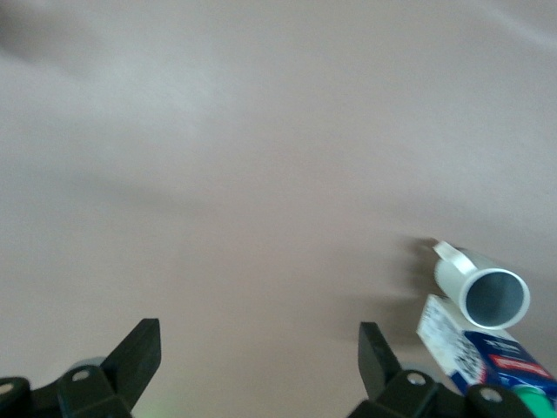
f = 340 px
Where is the green cap at [533, 396] relative to my fingertips, in my own frame?
A. 10.1 inches right; 5.2 inches up; 6.0 inches forward
B. 10.1 inches right; 5.2 inches down; 6.0 inches forward
C. 10.1 inches left; 5.2 inches up; 6.0 inches forward
D. 10.1 inches left; 5.2 inches down; 6.0 inches forward
-> B. 10.1 inches right; 5.2 inches down; 6.0 inches forward
Estimate how much forward motion is left before the fingertips come level with the cup at [490, 295].
A. 2.4 inches
B. 7.0 inches
C. 4.1 inches
D. 12.1 inches
-> D. 12.1 inches
If I wanted my jaws lined up with the cup at [490, 295], how far would I slide sideways?
A. 12.2 inches left
B. 12.2 inches right
-> B. 12.2 inches right
